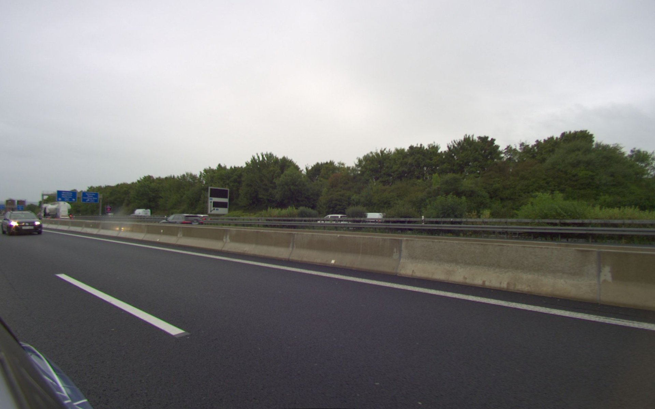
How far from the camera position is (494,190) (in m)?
41.9

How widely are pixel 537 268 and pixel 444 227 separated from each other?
1734 cm

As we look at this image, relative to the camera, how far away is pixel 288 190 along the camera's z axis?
6098cm

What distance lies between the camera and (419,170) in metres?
53.9

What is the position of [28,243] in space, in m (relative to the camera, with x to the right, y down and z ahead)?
(-13.90, 1.86, 16.09)

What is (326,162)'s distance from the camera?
7561 centimetres

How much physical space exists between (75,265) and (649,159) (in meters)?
58.0

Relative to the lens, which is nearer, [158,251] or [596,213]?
[158,251]

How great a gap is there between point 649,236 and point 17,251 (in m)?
28.6

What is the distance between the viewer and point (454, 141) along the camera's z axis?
51049 millimetres

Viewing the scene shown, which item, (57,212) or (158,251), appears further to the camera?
(57,212)

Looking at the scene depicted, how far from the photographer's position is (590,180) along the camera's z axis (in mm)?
37515

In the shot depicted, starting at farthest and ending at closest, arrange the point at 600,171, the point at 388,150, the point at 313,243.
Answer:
the point at 388,150, the point at 600,171, the point at 313,243

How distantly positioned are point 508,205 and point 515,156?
1167cm

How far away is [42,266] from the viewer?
31.0 feet

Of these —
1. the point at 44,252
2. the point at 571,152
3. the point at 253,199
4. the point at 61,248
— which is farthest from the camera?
the point at 253,199

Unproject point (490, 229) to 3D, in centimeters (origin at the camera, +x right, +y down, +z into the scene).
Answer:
(1027, 158, 2084)

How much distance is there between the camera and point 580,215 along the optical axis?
18475 mm

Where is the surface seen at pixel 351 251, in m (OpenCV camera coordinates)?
(0.72, 1.16, 8.53)

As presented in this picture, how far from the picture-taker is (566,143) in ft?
145

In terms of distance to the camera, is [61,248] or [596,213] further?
[596,213]

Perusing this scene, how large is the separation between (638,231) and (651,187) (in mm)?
30602

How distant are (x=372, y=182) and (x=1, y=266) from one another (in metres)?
53.7
